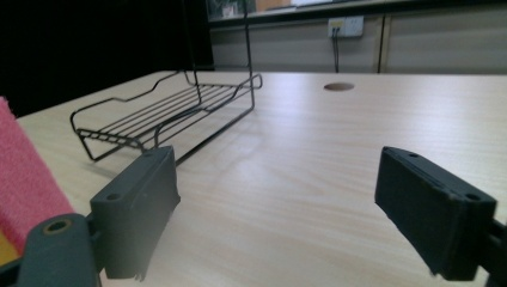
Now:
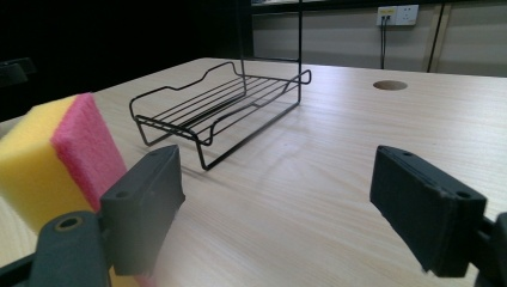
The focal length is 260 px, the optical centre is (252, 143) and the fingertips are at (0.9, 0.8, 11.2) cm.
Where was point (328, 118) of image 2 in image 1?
[280, 120]
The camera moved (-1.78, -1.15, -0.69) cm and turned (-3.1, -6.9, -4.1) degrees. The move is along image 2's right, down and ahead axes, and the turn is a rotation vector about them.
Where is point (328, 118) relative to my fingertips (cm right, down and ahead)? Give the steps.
Match in image 1: (280, 120)
Lens distortion: small
Corrected for the turn = (280, 120) rotated by (3.1, 6.9, 4.1) degrees = (315, 108)
Disparity in x = 315 − 328 = -13 px
Pixels from centre = 315 − 252 = 63 px
Depth = (focal length × move right − pixels from centre × move ahead) / disparity = (260 × (-1.78) − 63 × (-0.69)) / (-13) = (-462.8 − (-43.47)) / (-13) = -419.33 / (-13) = 32.3 cm
Right of the camera = (x − centre x) × depth / focal length = (328 − 252) × 32.3 / 260 = 9.4 cm
Down from the camera = (y − centre y) × depth / focal length = (118 − 143) × 32.3 / 260 = -3.1 cm
Offset = (right, down, depth) − fingertips = (9.4, -3.1, 32.3) − (0.9, 0.8, 11.2) = (8.5, -3.9, 21.1) cm
If I closed now, would that point be between the fingertips? no
